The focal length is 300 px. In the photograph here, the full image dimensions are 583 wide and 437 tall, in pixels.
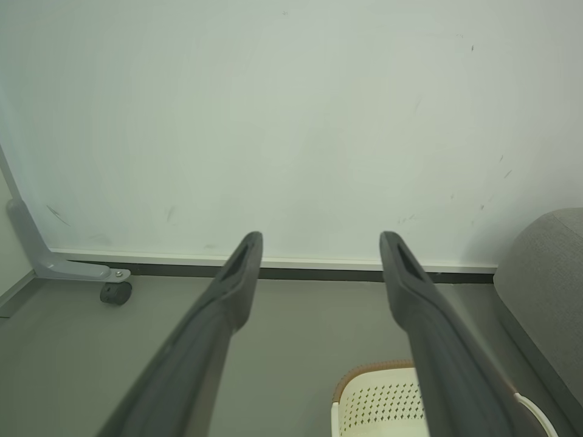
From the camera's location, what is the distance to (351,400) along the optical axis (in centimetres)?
44.2

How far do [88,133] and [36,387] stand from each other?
0.481 metres

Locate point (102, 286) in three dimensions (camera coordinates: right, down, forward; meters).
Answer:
(-0.454, 0.165, 0.730)

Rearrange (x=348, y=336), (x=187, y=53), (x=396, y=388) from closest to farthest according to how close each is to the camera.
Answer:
(x=396, y=388)
(x=187, y=53)
(x=348, y=336)

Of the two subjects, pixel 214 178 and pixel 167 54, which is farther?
pixel 214 178

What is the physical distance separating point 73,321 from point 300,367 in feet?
1.620

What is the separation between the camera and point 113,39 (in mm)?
535

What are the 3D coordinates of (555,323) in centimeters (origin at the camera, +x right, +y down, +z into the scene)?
(47.7, 18.9, 46.7)

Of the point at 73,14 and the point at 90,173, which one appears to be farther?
the point at 90,173

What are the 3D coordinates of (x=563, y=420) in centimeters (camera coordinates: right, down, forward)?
(50.3, 37.5, 45.6)

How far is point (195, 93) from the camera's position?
574 mm

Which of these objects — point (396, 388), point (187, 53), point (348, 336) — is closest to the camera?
point (396, 388)

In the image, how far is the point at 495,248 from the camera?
73.4 centimetres

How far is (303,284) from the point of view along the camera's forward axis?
2.545 feet

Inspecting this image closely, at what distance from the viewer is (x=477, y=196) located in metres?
0.662

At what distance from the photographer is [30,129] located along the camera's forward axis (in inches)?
23.96

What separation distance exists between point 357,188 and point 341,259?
0.661 ft

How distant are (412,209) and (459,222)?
133 mm

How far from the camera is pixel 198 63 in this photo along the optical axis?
1.804ft

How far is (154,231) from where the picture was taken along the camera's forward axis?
28.29 inches

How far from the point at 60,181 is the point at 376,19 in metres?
0.715

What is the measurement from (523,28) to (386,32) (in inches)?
10.21

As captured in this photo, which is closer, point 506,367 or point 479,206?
point 506,367
